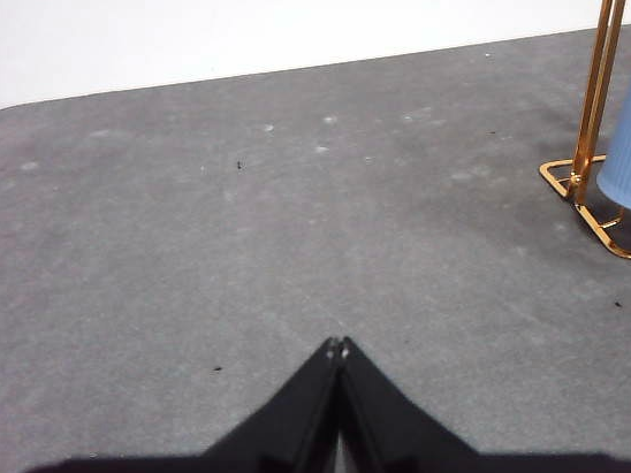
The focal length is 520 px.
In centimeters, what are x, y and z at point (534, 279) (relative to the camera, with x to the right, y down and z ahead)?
(13.0, 2.5, 30.5)

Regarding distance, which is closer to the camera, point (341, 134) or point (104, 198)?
point (104, 198)

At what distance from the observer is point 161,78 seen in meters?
0.70

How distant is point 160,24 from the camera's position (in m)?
0.67

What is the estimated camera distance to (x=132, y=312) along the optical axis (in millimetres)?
325

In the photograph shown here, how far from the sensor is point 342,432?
0.11 m

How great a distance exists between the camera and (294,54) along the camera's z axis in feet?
2.30

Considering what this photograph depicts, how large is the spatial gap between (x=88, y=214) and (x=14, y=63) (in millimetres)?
370

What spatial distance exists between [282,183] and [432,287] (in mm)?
179

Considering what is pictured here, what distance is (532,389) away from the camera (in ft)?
0.80

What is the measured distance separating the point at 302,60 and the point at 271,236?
407 millimetres

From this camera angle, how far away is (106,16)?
2.164 ft

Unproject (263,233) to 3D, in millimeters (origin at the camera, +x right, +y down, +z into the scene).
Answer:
(-38, -2, 381)

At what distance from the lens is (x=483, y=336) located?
0.27 m

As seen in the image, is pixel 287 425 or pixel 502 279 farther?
pixel 502 279

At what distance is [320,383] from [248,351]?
190mm

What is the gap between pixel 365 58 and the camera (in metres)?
0.71

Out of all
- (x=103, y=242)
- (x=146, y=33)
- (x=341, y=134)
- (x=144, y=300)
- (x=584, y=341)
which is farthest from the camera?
(x=146, y=33)

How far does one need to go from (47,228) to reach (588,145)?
0.40 m

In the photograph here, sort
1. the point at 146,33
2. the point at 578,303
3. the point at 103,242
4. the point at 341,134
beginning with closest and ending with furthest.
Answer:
the point at 578,303 < the point at 103,242 < the point at 341,134 < the point at 146,33

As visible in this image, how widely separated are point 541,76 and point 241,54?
0.37 metres

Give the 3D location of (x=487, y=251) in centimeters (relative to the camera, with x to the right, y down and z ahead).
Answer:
(11.1, 1.0, 33.2)

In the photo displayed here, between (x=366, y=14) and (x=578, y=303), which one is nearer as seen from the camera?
(x=578, y=303)
